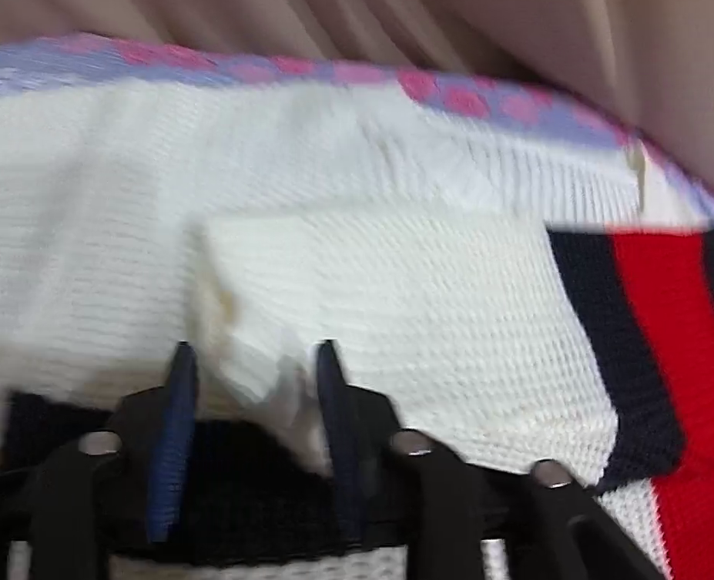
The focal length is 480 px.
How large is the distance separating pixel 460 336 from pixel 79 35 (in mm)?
307

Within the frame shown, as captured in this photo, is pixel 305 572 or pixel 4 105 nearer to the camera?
pixel 305 572

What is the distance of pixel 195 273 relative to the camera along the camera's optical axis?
147 millimetres

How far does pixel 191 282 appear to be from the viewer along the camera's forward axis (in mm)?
145

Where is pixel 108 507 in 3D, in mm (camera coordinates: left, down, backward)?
(38, 38, -65)

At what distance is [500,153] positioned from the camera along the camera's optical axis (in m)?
0.23

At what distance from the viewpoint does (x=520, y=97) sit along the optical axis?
311 mm

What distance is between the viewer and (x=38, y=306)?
0.12 metres

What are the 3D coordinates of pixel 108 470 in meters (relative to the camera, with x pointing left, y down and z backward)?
(0.041, 0.033, -0.070)

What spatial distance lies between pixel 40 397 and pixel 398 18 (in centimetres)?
30.2

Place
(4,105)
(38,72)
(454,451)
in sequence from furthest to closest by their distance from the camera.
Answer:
(38,72)
(4,105)
(454,451)

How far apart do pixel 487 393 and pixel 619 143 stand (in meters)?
0.26

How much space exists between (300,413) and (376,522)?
2.31 inches

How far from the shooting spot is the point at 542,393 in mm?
163

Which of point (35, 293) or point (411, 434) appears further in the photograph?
point (35, 293)

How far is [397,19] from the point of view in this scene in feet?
0.94

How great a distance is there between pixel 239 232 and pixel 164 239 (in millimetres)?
26

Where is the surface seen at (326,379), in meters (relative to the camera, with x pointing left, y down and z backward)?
(0.007, 0.021, -0.112)

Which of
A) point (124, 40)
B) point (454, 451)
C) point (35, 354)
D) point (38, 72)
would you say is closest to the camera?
point (454, 451)

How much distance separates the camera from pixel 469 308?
173 millimetres

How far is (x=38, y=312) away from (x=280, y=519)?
0.10 meters

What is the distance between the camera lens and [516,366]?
16.7 cm

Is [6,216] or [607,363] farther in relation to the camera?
[607,363]
